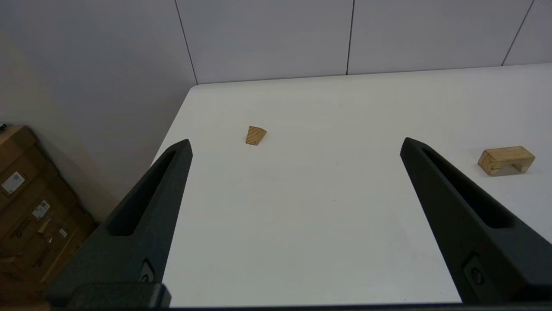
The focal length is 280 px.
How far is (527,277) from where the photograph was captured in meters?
0.06

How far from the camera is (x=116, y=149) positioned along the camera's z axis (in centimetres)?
91.3

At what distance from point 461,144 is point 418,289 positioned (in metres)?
0.30

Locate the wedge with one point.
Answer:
(255, 135)

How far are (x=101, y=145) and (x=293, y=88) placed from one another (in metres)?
0.67

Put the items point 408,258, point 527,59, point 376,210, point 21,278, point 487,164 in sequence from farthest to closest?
point 21,278
point 527,59
point 487,164
point 376,210
point 408,258

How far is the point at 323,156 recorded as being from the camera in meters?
0.49

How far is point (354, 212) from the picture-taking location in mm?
394

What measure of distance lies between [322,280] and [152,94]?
0.69 metres

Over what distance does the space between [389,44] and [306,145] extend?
37.3 cm

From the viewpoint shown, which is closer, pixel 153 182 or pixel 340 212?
pixel 153 182

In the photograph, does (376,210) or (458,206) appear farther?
(376,210)

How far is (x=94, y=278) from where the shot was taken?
2.43 inches

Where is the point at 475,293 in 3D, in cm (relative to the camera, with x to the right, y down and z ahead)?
(5.5, 3.8, 7.8)

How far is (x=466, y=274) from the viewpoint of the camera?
0.08 m

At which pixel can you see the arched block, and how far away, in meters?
(505, 159), 0.411 meters

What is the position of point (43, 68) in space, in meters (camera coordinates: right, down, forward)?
(-0.629, -0.240, 0.732)

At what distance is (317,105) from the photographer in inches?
24.46

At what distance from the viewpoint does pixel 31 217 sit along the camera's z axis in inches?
35.67
